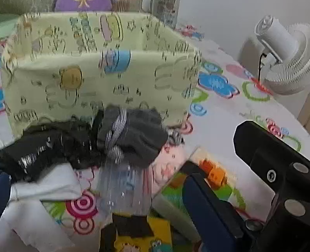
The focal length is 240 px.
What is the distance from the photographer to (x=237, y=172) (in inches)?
10.16

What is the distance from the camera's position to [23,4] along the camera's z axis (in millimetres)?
544

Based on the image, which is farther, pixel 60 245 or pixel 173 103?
pixel 173 103

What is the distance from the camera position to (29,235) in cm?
13.9

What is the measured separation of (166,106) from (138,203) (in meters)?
0.117

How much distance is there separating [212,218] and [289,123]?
34.3 cm

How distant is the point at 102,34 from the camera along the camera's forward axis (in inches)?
12.91

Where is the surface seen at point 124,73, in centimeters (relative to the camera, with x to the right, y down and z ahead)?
(-2.8, -4.8, 21.9)

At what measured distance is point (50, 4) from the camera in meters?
0.575

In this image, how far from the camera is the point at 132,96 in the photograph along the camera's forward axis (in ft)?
0.785

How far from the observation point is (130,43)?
0.352 meters

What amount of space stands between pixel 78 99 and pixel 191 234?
0.158 m

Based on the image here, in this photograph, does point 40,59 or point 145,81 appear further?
point 145,81

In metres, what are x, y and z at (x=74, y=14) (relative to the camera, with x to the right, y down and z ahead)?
(-0.107, -0.156, 0.298)

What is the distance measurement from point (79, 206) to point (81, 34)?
0.790 ft

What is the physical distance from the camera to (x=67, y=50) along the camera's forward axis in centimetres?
32.1

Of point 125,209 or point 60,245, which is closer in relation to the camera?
point 60,245

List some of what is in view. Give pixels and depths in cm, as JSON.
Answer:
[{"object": "open fabric bin", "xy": [93, 65], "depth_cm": 20.0}]
